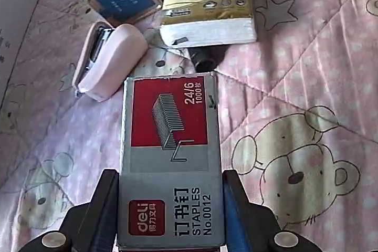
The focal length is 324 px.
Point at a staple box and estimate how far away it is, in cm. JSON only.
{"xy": [169, 153], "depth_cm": 11.7}
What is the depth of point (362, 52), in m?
0.151
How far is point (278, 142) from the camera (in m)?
0.155
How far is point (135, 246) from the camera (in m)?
0.101
